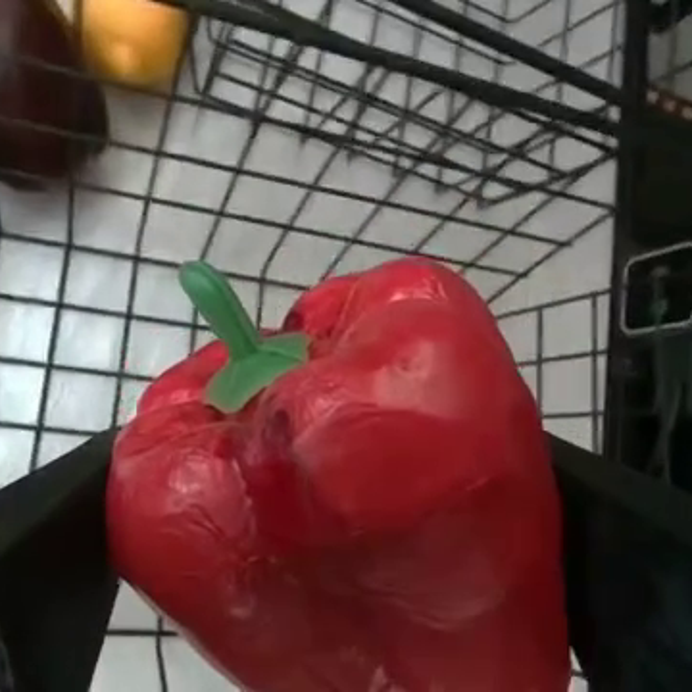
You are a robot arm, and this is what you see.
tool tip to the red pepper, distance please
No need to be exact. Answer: 4 centimetres
